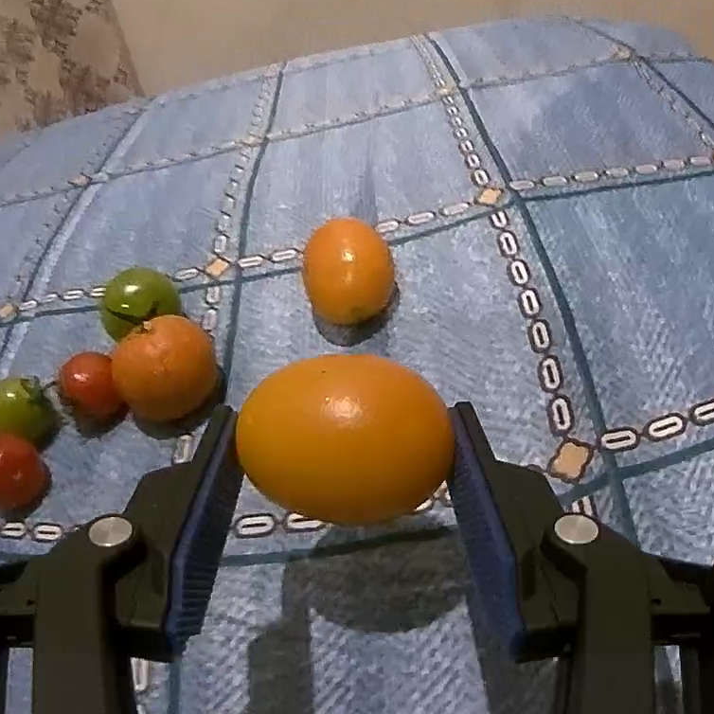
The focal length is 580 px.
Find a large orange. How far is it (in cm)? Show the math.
Location: (161, 362)
Edges: (143, 323), (188, 414)
Span in the image = sqrt((188 - 143)^2 + (414 - 323)^2) = 102 px
True span: about 3.5 cm
Distance = focal length * true span / span in the image = 580 * 3.5 / 102 = 19.9 cm
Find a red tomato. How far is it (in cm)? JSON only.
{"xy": [8, 468], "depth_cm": 17.0}
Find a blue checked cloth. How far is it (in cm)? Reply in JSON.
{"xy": [671, 310], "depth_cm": 17.8}
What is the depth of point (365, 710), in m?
0.112
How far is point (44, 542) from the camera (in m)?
0.165
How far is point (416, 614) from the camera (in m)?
0.130
